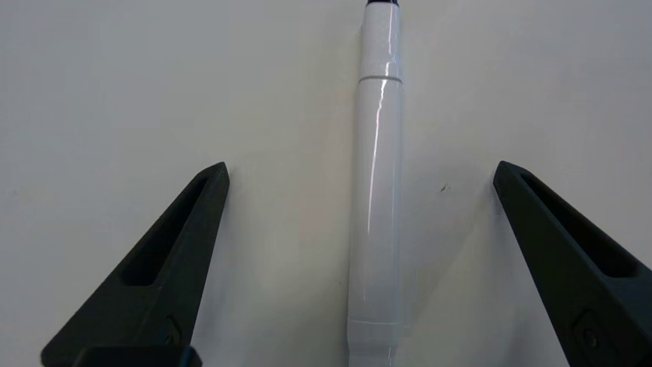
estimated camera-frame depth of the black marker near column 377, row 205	11.7 cm.
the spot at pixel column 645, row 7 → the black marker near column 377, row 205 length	14.1 cm.
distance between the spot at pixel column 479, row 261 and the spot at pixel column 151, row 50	15.1 cm.
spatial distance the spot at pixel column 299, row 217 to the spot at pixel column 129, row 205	6.3 cm.
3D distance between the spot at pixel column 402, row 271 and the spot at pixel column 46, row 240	12.8 cm.
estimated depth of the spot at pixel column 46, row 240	13.0 cm.
